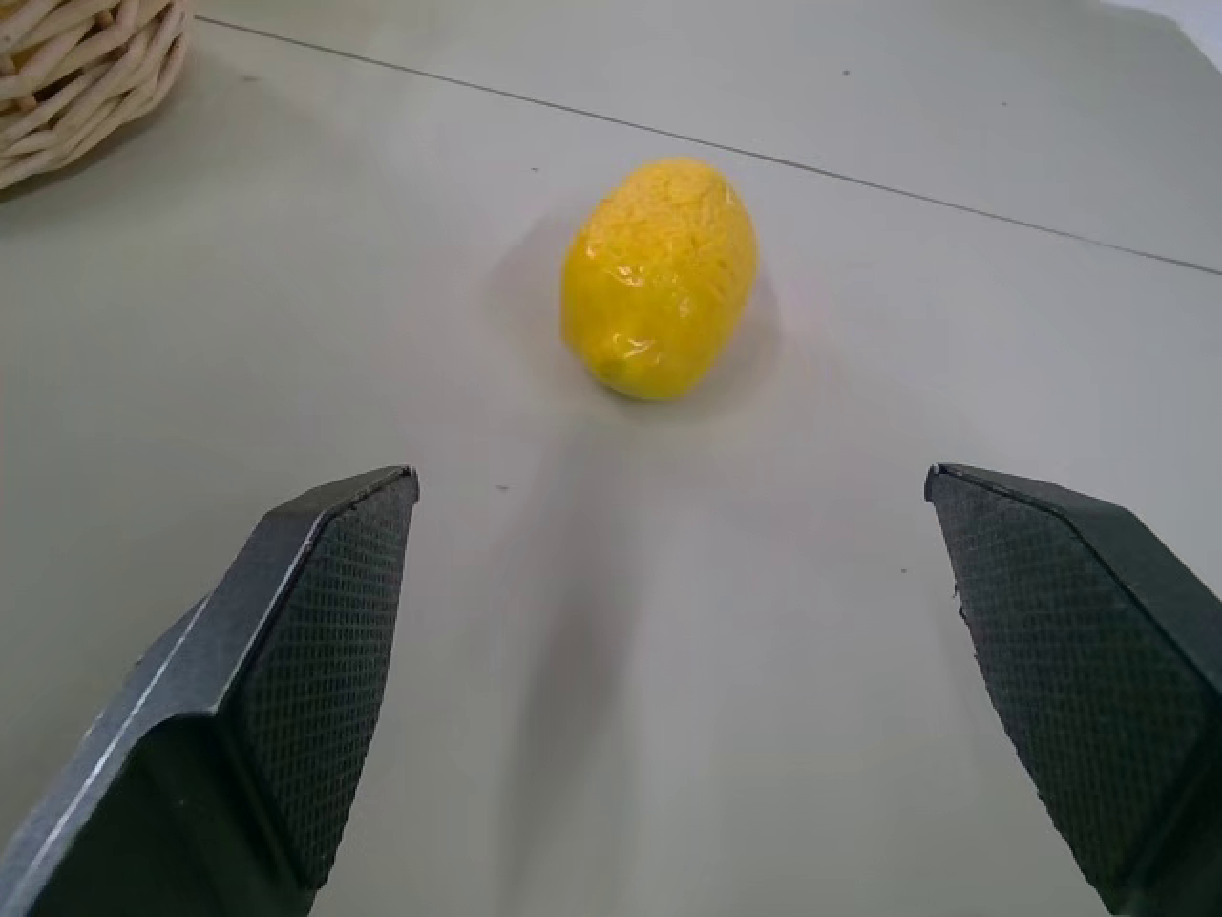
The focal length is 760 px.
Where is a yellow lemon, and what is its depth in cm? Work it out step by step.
Pixel: (659, 266)
Edge pixels: (584, 228), (736, 326)
Size in pixels = sqrt((736 - 584)**2 + (326 - 228)**2) = 181 px
Real size ~ 4.6 cm
Distance from the camera = focal length * real size / size in pixels = 760 * 4.6 / 181 = 19.3 cm
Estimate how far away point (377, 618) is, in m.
0.09
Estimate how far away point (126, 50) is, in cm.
20.6
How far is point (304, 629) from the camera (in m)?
0.07
